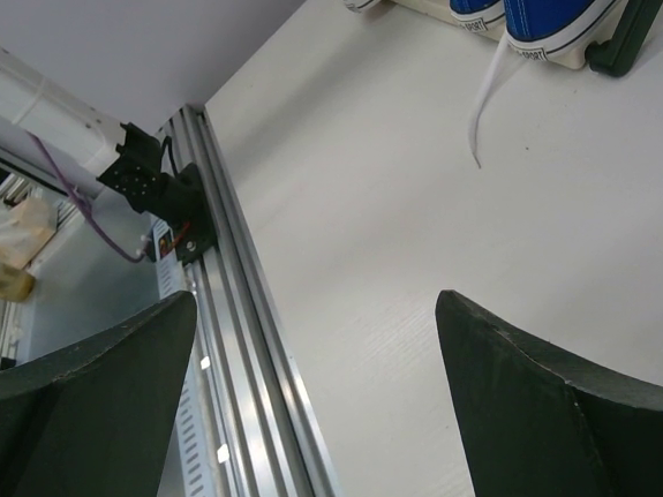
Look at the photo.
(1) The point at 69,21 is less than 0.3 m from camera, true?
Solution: No
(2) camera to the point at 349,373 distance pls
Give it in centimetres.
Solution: 40.5
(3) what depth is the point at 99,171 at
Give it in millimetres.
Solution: 552
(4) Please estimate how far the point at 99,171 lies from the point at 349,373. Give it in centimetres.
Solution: 39.6
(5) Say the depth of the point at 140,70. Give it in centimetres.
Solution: 80.6
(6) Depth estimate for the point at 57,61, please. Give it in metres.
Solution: 0.749
